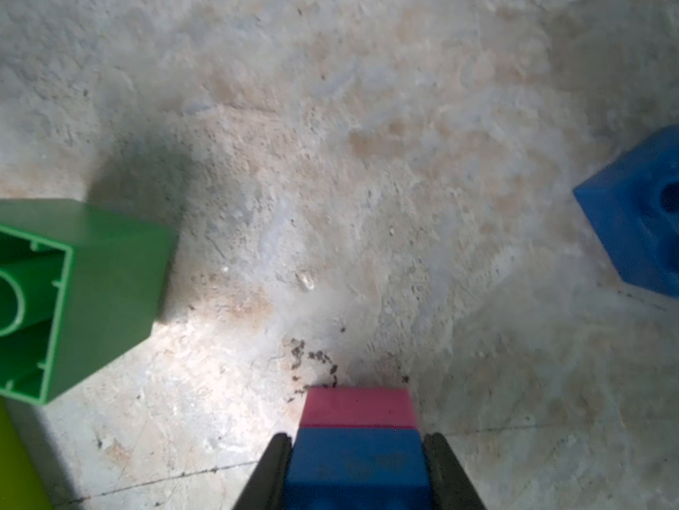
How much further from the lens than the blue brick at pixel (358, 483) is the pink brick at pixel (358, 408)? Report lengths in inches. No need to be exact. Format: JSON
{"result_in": 1}

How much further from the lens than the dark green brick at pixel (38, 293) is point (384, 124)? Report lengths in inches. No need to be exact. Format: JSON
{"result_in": 1}

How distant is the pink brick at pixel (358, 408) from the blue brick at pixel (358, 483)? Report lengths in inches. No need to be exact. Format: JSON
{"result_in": 1}

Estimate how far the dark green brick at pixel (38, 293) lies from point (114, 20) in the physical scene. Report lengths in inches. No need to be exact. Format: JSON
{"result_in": 3}

